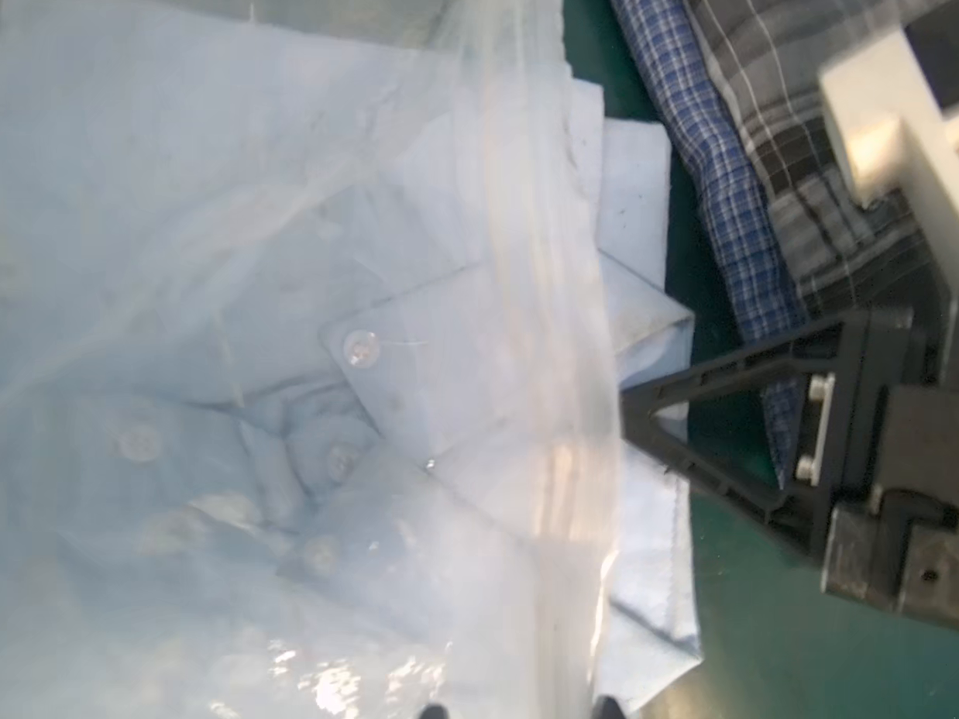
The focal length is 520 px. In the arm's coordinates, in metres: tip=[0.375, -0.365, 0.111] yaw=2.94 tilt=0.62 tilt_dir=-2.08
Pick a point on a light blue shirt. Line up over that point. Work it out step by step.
Light blue shirt: pixel (169, 194)
Where the gripper would land: (470, 576)
Error right in the picture ≈ -0.096 m
Error up in the picture ≈ 0.113 m
Picture right, in the arm's axes = (cos(yaw), sin(yaw)) = (cos(2.94), sin(2.94)) = (-0.980, 0.200)
Picture up, in the arm's axes = (-sin(yaw), cos(yaw)) = (-0.200, -0.980)
Move = error right × picture right + error up × picture up = -0.096 × (-0.980, 0.200) + 0.113 × (-0.200, -0.980) = (0.071, -0.130) m
Goal = tip + move = (0.375, -0.365) + (0.071, -0.130) = (0.446, -0.495) m
Distance to move = √(0.071² + (-0.130)²) = 0.148 m
Lined up already (within 0.02 m)? 0.148 ≥ 0.02, so no
